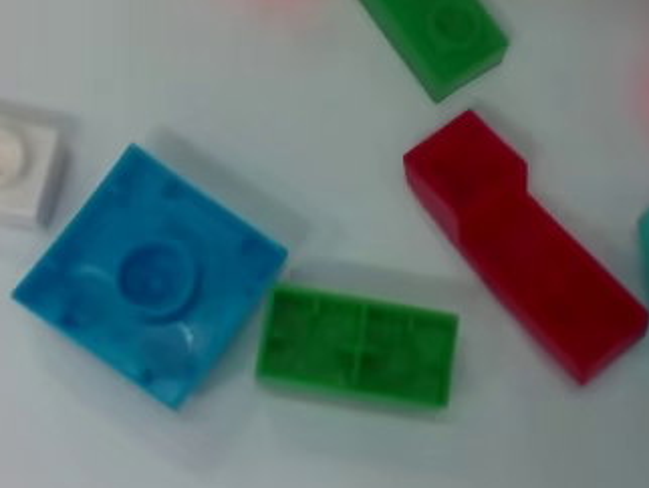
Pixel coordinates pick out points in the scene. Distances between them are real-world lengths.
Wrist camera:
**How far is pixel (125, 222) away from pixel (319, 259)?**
0.034 m

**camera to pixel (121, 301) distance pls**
0.207 m

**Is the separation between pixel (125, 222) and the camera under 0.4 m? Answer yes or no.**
yes

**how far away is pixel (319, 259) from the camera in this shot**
0.217 m

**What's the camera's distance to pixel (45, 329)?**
0.211 m

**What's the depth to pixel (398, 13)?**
0.220 m

